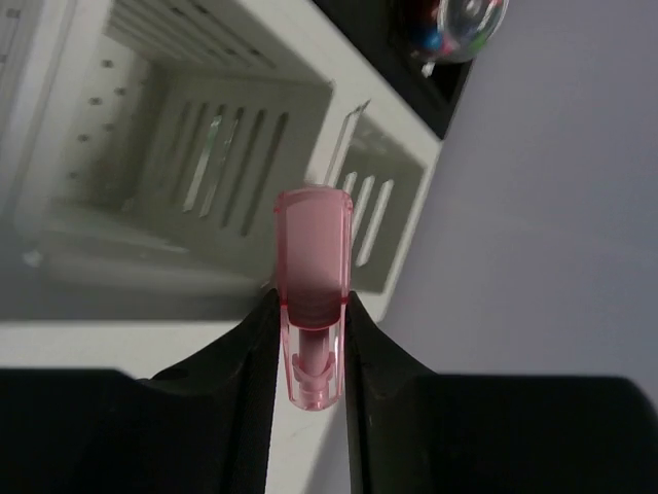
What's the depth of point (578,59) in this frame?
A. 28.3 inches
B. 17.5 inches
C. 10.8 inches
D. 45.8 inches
B.
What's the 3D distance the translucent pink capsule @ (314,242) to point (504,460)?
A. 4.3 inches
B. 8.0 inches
A.
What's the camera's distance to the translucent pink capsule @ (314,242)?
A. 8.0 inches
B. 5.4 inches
B.
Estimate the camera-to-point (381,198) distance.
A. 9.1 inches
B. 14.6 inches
A.
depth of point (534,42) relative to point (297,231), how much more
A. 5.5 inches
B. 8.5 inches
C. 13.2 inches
C.
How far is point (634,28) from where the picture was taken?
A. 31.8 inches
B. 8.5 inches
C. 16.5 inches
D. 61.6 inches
C.
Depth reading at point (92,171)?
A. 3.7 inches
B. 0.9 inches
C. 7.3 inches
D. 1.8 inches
C.
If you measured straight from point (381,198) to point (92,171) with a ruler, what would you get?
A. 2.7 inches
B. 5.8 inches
B.
